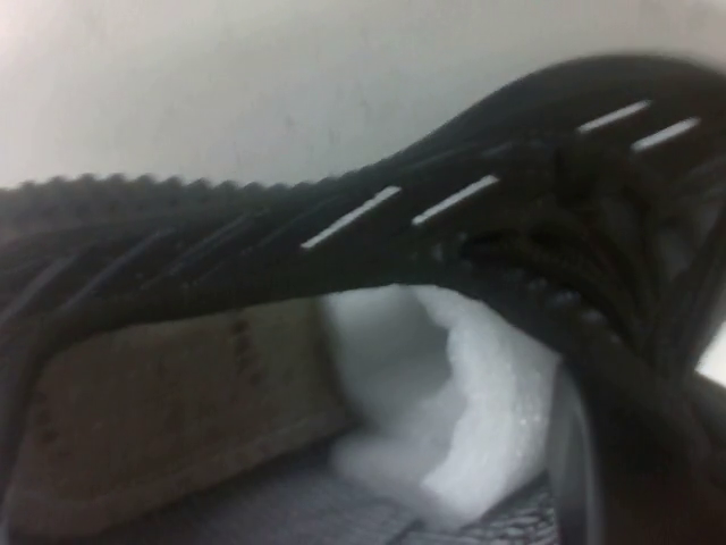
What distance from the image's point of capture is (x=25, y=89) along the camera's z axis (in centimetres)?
16.2

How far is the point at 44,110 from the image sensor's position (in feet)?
0.537

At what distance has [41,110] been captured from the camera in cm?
16.3

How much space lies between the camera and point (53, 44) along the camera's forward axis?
6.37 inches

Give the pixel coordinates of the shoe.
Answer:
(342, 227)
